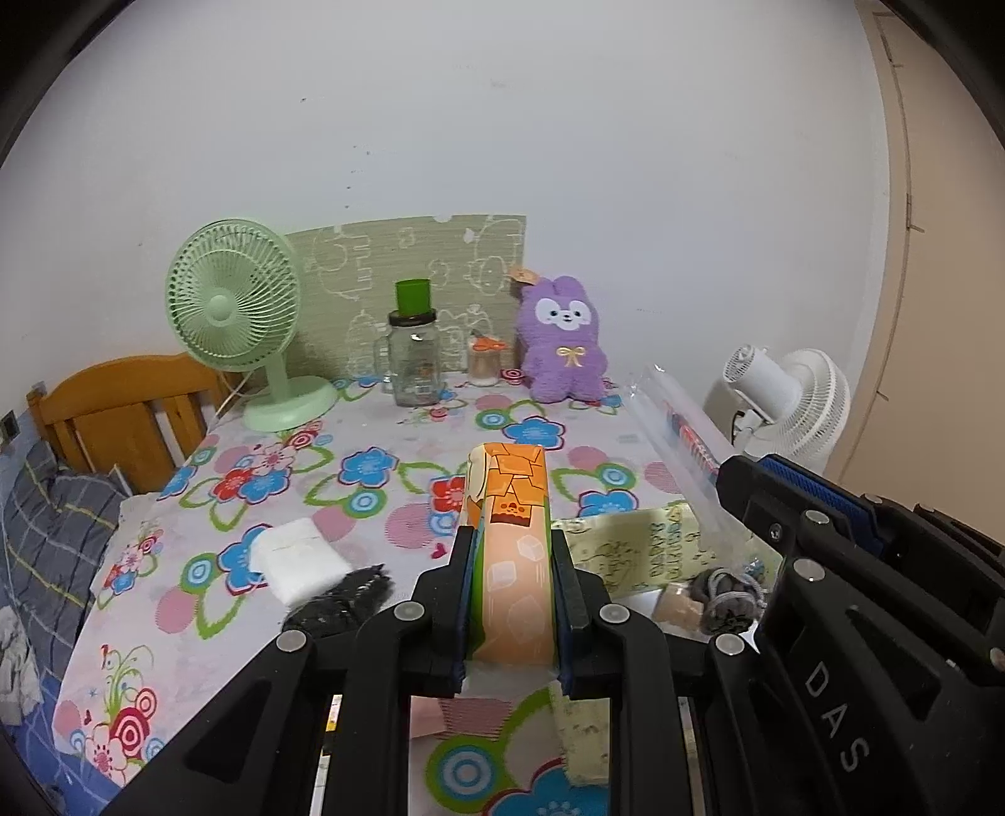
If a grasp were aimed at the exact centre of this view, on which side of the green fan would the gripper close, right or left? right
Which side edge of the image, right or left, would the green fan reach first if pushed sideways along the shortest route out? left
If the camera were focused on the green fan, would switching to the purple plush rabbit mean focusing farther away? yes
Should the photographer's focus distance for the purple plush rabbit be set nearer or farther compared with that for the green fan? farther
